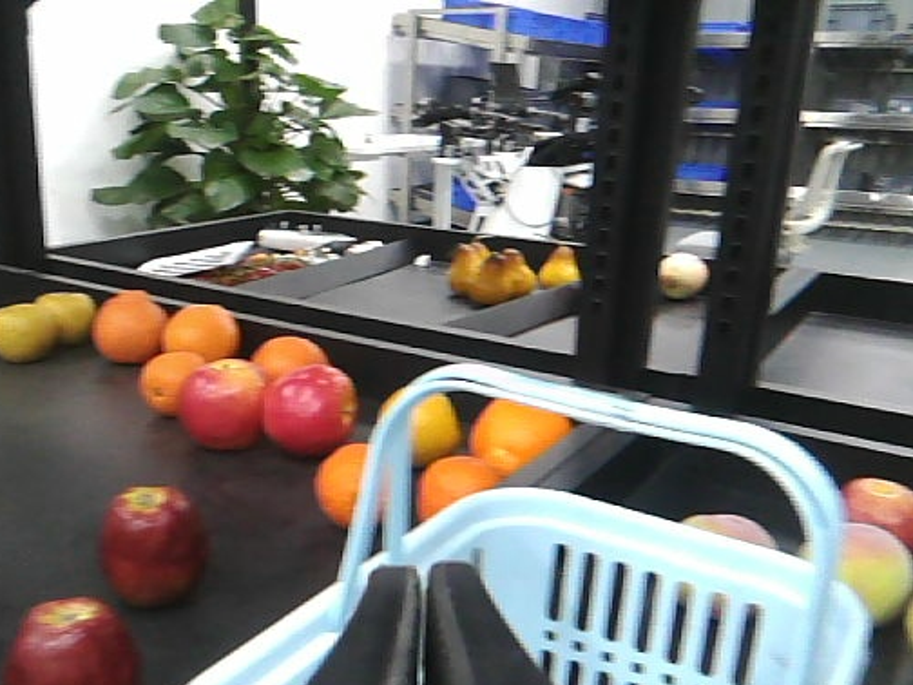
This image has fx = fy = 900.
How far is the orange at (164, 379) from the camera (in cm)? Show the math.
True size: about 6.8 cm
Opposite edges: (150, 405), (180, 351)
Size in the image = sqrt((180 - 150)^2 + (405 - 351)^2) = 62 px
Depth = focal length * true size / size in the image = 900 * 6.8 / 62 = 98.7 cm
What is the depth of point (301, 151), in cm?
286.6
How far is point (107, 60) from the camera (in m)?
2.981
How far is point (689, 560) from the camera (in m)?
0.441
